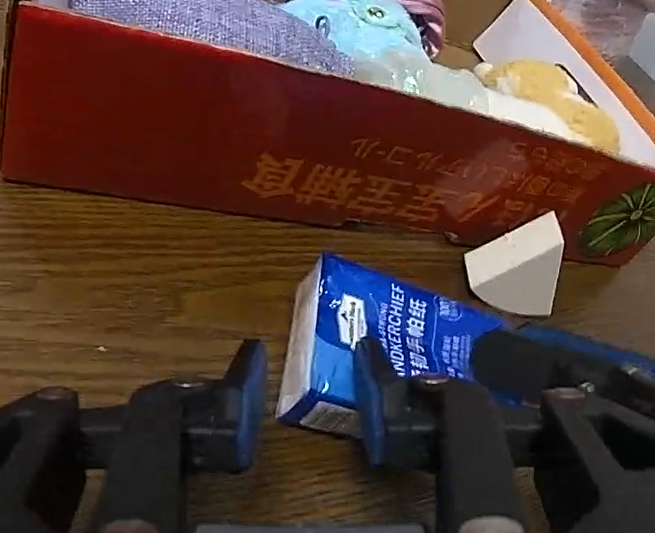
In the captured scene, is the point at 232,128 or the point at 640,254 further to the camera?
the point at 640,254

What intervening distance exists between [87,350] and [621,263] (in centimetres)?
28.9

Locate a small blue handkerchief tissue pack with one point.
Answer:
(383, 321)

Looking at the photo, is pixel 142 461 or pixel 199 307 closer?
pixel 142 461

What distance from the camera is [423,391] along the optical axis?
108mm

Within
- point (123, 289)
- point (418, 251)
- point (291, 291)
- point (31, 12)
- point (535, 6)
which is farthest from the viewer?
point (535, 6)

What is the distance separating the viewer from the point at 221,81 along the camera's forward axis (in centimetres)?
18.0

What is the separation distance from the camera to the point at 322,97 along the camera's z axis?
0.633 ft

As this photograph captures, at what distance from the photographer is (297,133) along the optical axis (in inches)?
7.98

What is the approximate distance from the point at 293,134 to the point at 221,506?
4.71 inches

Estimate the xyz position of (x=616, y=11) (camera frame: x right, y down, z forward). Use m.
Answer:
(0.316, -0.267, 0.576)

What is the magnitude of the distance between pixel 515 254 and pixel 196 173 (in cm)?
13.3

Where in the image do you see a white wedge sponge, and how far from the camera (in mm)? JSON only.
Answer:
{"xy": [515, 267], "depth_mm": 248}

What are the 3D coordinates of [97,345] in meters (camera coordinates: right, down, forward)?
(-0.067, 0.024, 0.173)

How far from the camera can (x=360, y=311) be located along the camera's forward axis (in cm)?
18.7

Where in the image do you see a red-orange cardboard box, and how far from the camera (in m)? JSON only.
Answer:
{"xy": [167, 121], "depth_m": 0.188}

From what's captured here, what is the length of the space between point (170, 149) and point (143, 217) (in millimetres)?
29

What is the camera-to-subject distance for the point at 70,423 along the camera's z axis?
0.289 feet

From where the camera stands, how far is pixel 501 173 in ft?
0.79

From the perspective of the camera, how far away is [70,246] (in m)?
0.19
